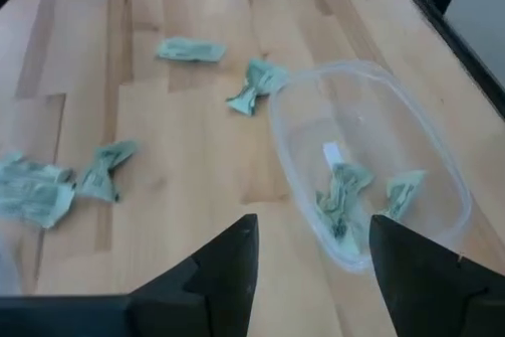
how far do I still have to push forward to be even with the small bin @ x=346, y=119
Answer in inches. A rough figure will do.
Roughly 7 in.

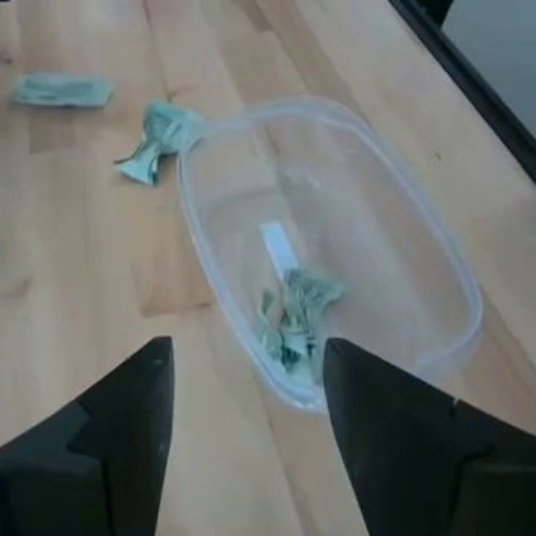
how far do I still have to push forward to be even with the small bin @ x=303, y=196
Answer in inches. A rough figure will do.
Roughly 7 in.

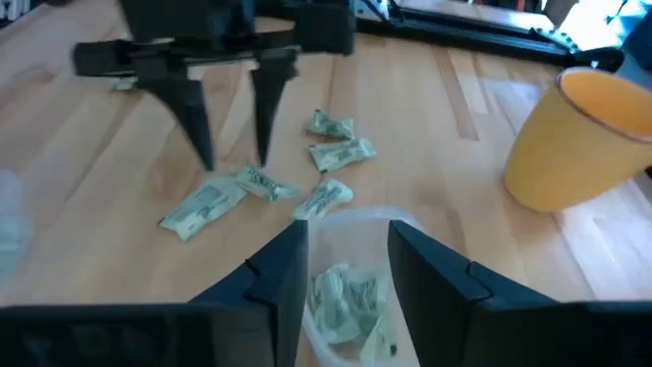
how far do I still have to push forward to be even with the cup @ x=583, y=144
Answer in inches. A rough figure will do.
Roughly 5 in.

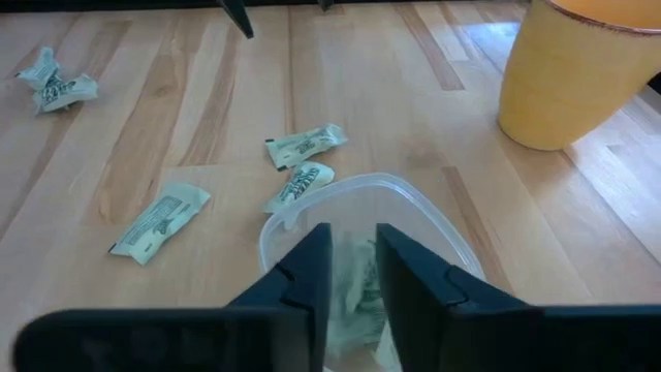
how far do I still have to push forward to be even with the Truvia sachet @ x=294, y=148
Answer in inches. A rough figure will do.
Roughly 6 in.

